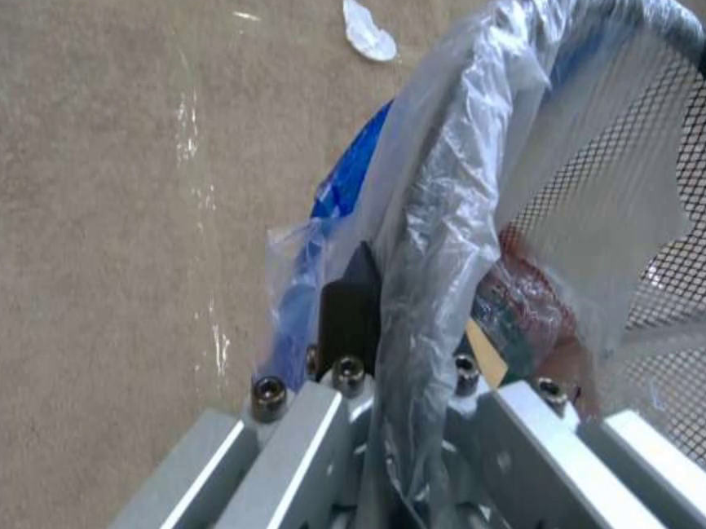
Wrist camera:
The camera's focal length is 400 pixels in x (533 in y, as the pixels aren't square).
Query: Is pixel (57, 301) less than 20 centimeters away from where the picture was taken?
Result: No.
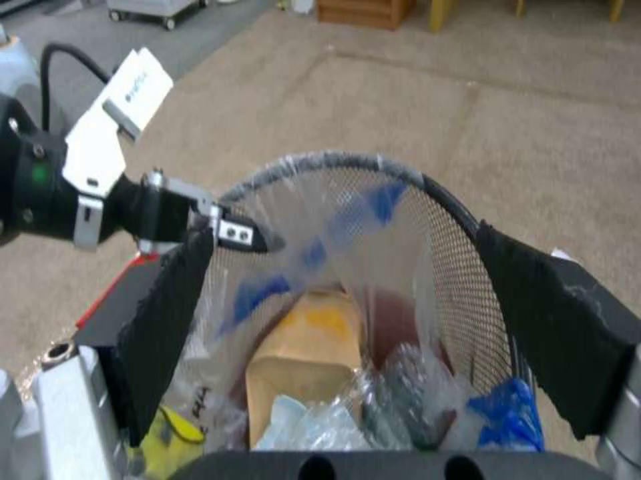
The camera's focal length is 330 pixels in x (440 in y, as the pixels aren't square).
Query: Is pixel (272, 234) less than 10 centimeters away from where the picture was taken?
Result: No.
